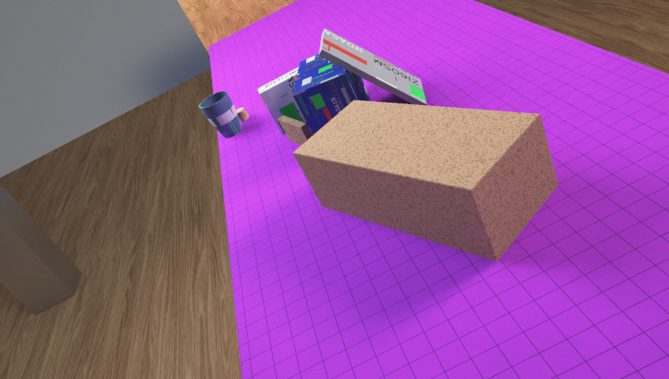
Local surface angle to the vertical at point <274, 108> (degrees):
0
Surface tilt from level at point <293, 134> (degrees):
90
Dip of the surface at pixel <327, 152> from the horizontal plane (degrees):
0
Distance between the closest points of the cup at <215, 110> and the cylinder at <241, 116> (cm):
0.9
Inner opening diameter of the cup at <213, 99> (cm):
4.9
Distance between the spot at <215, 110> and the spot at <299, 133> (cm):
20.0
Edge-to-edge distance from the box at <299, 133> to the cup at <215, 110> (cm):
14.0
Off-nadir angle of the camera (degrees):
59
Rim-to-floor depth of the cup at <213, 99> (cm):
6.5
